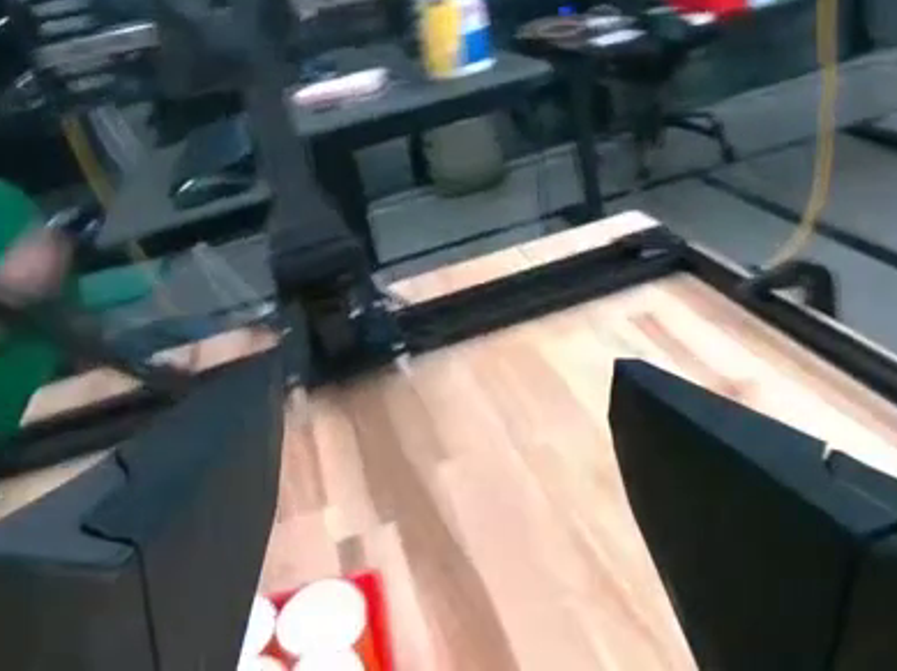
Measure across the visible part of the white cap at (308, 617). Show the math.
Actual size: about 4.6 cm
Edge pixels: (277, 622), (364, 610)
Apparent size = sqrt((364 - 277)^2 + (622 - 610)^2) = 88 px
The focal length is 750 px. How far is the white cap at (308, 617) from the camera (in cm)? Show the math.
Depth = focal length * actual size / apparent size = 750 * 4.6 / 88 = 39.2 cm
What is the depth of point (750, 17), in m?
2.34
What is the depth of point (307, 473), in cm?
61.6
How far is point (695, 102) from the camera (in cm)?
364.3
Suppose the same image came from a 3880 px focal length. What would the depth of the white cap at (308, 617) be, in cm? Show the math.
Depth = focal length * actual size / apparent size = 3880 * 4.6 / 88 = 202.8 cm
